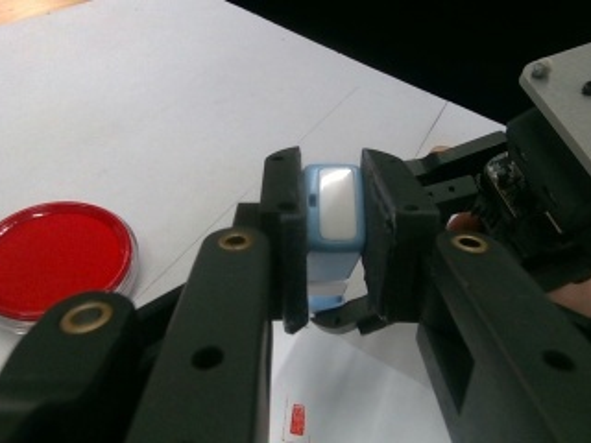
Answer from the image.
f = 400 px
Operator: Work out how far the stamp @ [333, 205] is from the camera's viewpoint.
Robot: 105 millimeters
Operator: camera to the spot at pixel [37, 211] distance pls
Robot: 225 millimeters
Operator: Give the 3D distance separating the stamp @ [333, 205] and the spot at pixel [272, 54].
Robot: 388 millimeters
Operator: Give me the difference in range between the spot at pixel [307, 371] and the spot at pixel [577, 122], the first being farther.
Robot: 96 millimeters
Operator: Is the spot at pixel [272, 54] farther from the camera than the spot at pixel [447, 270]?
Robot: yes
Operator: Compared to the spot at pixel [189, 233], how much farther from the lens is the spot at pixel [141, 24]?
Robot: 166 millimeters
